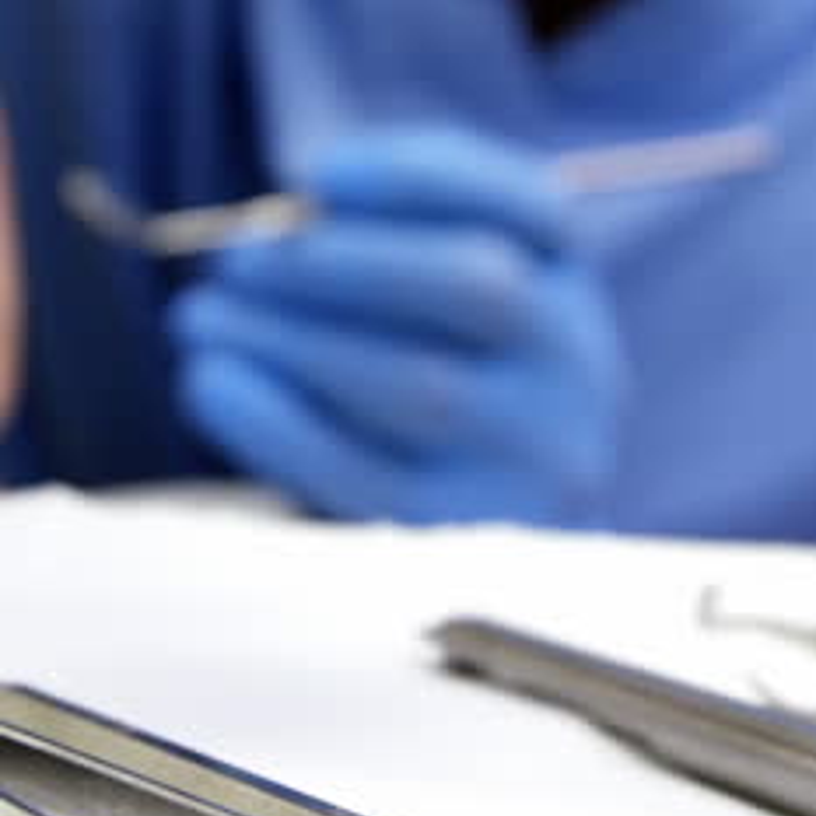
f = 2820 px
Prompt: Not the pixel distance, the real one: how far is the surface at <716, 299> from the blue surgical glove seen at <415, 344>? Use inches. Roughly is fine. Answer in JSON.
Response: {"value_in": 4}

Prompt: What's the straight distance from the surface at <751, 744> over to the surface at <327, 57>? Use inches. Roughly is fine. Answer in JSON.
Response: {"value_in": 12}

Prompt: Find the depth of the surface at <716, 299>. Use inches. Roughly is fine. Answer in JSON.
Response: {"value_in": 27}

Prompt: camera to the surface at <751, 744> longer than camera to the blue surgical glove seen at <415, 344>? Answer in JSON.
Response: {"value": false}

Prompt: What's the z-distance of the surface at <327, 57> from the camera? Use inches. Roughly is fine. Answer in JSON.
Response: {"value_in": 27}

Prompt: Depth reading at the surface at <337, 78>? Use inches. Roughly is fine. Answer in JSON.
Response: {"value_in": 27}

